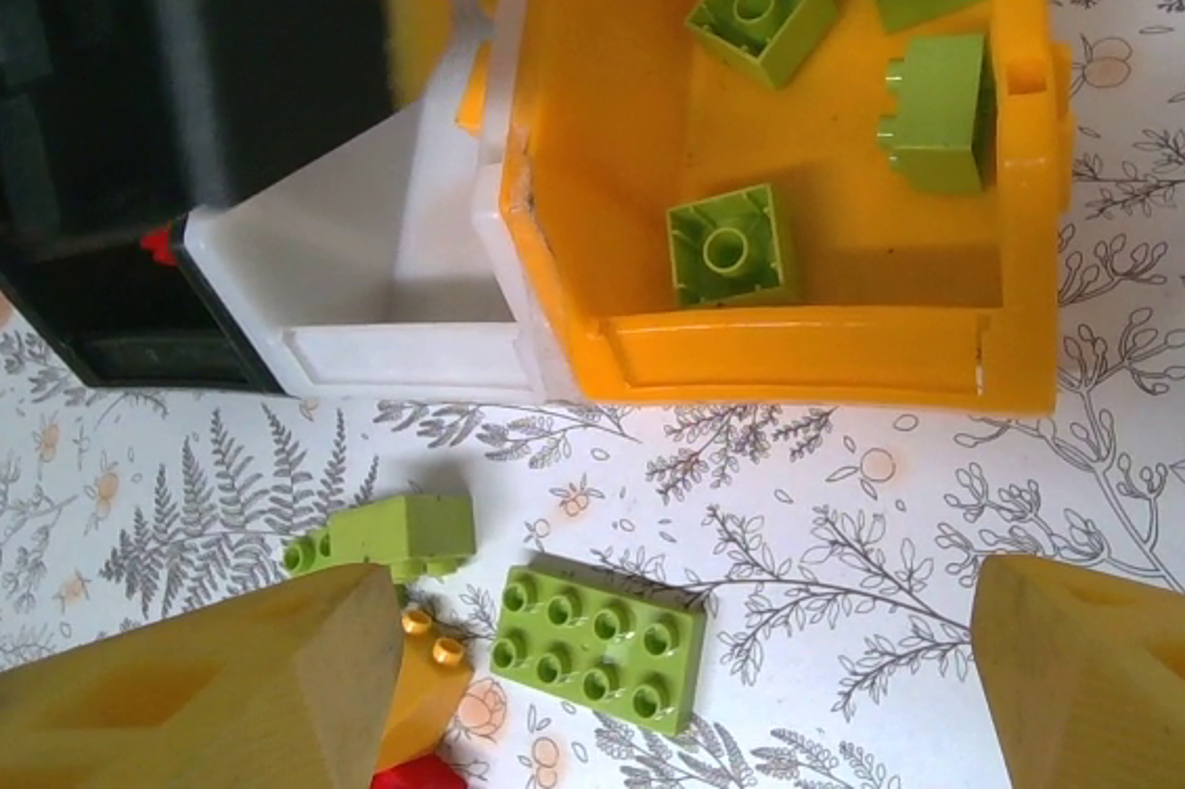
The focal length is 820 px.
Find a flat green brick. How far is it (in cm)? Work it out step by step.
Location: (601, 643)
Endpoints: (583, 704), (613, 593)
Apparent size = √((613 − 583)² + (704 − 593)²) = 115 px
Real size ≈ 3.0 cm
Distance from the camera = focal length × real size ÷ apparent size = 820 × 3.0 ÷ 115 = 21.4 cm
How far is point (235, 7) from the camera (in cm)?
11.8
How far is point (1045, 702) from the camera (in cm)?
7.7
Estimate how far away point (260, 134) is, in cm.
12.5
